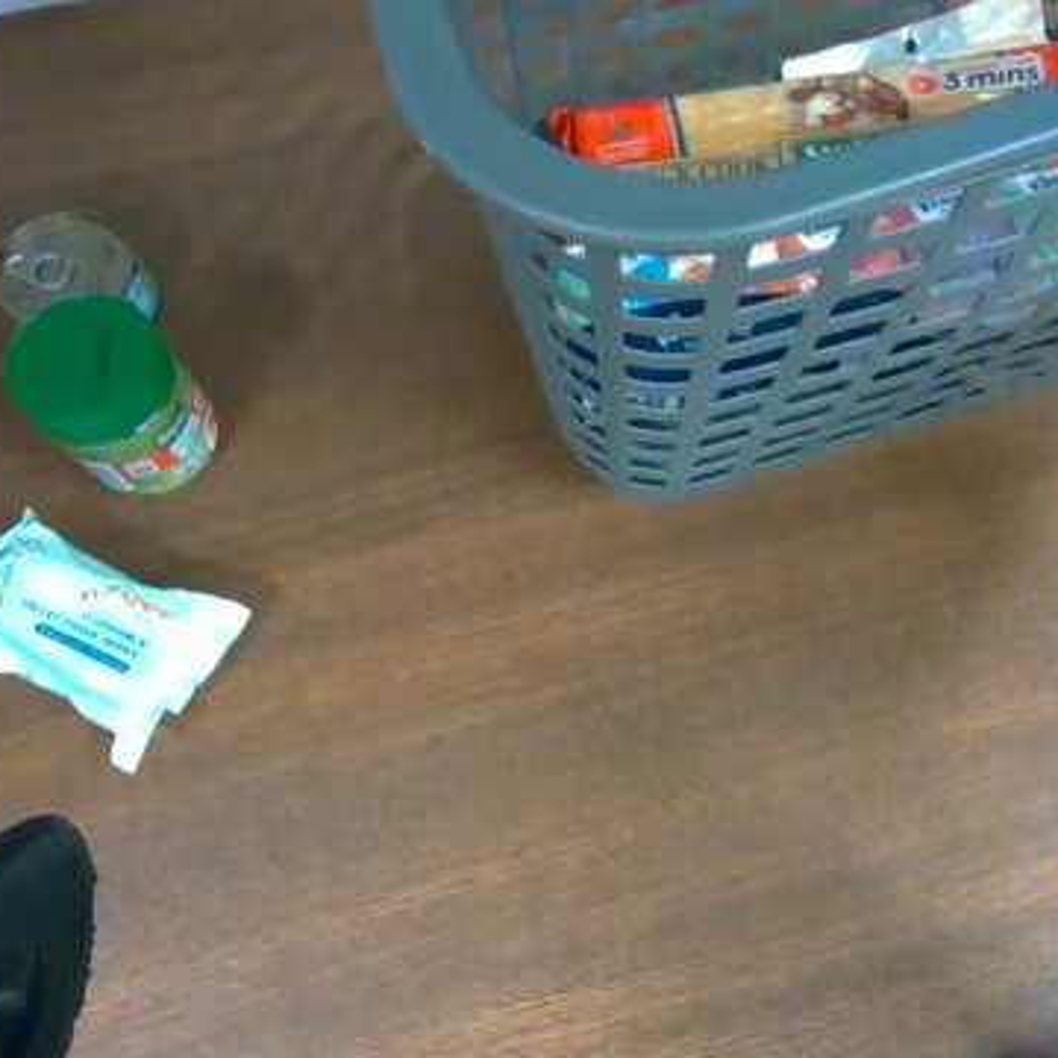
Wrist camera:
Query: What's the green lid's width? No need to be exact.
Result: 0.07 meters.
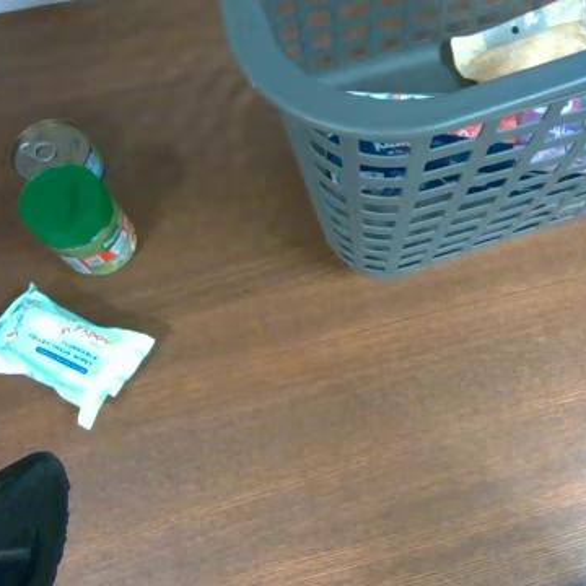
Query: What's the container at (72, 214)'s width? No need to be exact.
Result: 0.06 meters.
